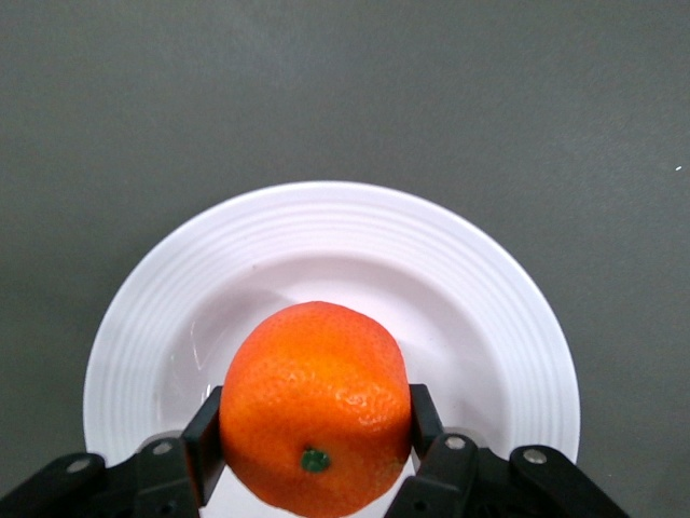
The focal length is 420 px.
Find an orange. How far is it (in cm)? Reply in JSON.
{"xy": [315, 406], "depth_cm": 11.9}
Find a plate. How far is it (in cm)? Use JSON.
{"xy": [323, 228], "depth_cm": 18.0}
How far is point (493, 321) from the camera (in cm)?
18.5
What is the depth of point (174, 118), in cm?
20.2
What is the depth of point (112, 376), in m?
0.18
